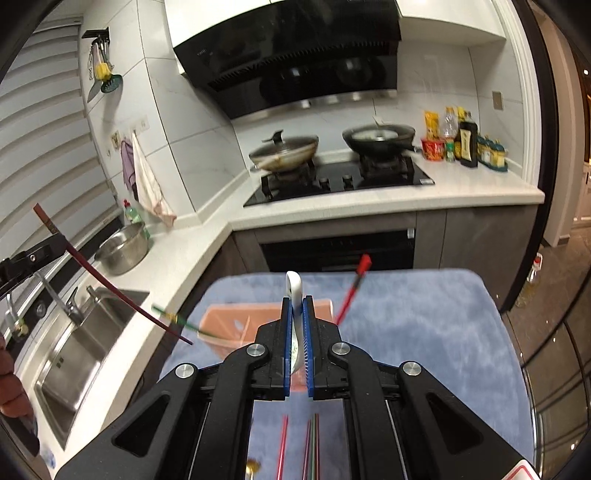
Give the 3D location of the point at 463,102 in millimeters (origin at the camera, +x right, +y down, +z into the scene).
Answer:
(927, -811, 822)

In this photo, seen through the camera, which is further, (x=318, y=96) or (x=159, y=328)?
(x=318, y=96)

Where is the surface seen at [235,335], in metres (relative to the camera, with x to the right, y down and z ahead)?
(-0.104, 0.147, 0.356)

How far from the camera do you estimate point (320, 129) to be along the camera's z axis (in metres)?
1.11

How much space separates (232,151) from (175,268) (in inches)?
31.39

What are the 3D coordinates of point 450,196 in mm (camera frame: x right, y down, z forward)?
(512, -173, 624)

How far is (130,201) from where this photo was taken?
85.6 cm

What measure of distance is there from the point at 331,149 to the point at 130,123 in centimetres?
101.5

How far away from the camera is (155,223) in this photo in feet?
2.99

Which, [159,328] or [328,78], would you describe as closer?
[159,328]

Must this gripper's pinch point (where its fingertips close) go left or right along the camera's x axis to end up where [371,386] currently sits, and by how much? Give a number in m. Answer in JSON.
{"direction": "right", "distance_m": 0.020}

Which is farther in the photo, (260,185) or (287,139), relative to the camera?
(260,185)

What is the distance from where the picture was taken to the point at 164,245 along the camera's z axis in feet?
2.64

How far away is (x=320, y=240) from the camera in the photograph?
2.739 ft

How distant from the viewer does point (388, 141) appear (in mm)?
737

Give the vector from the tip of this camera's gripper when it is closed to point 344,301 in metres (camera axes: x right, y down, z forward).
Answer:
(0.097, 0.074, 0.332)

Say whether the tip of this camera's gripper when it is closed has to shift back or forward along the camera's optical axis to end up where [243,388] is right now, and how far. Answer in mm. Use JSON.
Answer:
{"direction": "back", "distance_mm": 74}

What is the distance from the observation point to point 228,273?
819mm

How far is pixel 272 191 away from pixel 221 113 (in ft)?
1.86

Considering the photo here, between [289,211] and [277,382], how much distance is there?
73.1 centimetres

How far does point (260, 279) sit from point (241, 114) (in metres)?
0.94

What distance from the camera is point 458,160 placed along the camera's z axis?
876 mm

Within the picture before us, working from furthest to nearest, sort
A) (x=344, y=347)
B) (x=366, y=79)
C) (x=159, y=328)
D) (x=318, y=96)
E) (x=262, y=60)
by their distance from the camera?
(x=318, y=96) → (x=366, y=79) → (x=262, y=60) → (x=159, y=328) → (x=344, y=347)

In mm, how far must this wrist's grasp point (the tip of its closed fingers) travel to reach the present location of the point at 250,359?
62

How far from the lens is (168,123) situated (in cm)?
67.2

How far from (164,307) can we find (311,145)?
2.628ft

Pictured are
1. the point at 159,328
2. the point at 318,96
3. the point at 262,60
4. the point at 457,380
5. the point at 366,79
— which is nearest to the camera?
the point at 457,380
